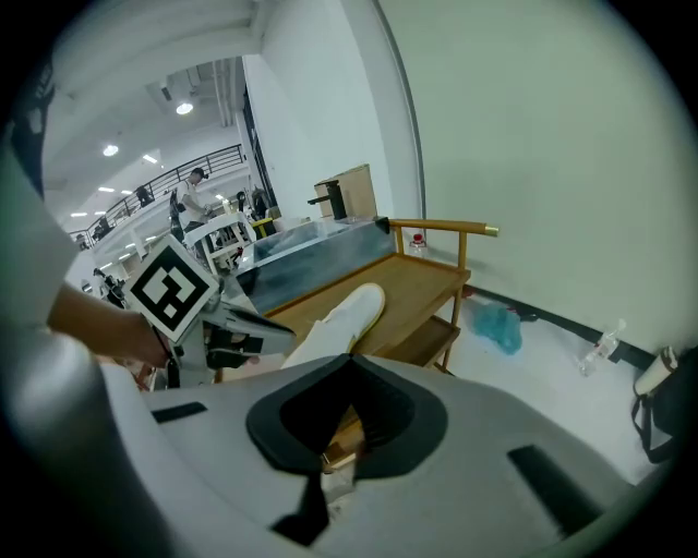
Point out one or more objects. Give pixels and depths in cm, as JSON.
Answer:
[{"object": "slipper", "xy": [347, 315], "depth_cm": 31.5}]

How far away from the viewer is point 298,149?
1036 millimetres

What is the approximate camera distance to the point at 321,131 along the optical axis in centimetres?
71.8

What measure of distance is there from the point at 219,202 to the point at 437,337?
754.9cm

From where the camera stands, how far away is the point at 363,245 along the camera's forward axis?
1.796ft

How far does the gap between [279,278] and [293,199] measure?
1481 millimetres

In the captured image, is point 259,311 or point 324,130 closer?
point 259,311

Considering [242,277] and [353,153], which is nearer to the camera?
[242,277]

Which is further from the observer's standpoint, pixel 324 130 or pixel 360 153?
pixel 324 130

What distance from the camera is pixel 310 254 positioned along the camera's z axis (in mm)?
456

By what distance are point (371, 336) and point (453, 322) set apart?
1.179ft

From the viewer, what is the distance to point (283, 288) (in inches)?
17.43

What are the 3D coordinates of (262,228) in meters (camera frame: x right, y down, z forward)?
(-1.418, -0.690, 2.375)

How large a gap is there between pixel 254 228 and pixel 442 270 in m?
2.703

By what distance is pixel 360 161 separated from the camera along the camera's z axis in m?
0.608

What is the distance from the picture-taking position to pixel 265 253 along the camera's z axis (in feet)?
2.620

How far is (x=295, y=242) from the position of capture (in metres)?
0.860

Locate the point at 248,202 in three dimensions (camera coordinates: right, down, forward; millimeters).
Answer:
(-3578, -2408, 4885)
